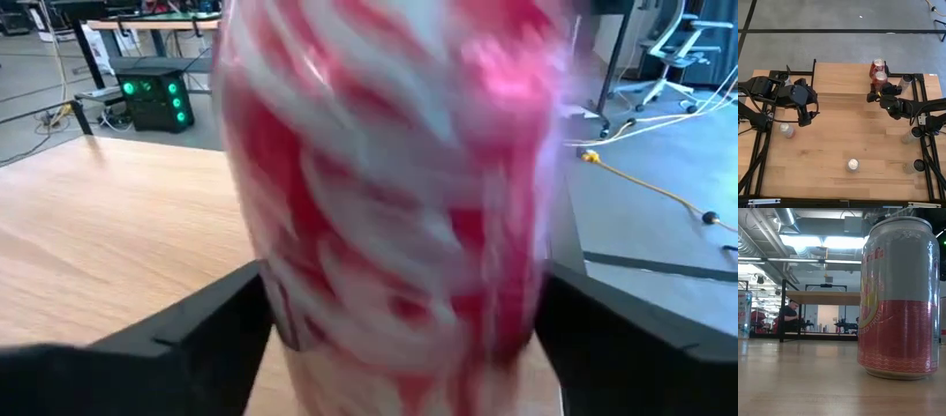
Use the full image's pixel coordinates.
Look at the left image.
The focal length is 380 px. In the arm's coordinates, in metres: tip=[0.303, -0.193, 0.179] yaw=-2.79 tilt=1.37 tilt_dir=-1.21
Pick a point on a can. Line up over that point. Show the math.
Can: at (397, 184)
Going straight down, the gripper lands at: (407, 372)
Gap right in the picture: about -0.003 m
Gap up in the picture: about -0.029 m (measured in the arm's xy plane; from this camera angle, the point appears above the landing spot)
Picture right, in the arm's axes = (cos(yaw), sin(yaw)) = (cos(-2.79), sin(-2.79)) = (-0.939, -0.344)
Picture up, in the arm's axes = (-sin(yaw), cos(yaw)) = (0.344, -0.939)
Move = gap right * picture right + gap up * picture up = -0.003 * (-0.939, -0.344) + (-0.029) * (0.344, -0.939) = (-0.007, 0.028) m
New position = tip + move = (0.303, -0.193) + (-0.007, 0.028) = (0.296, -0.165) m
Distance to move = sqrt((-0.007)^2 + 0.028^2) = 0.029 m
Lined up already (within 0.02 m)? 0.029 >= 0.02, so no
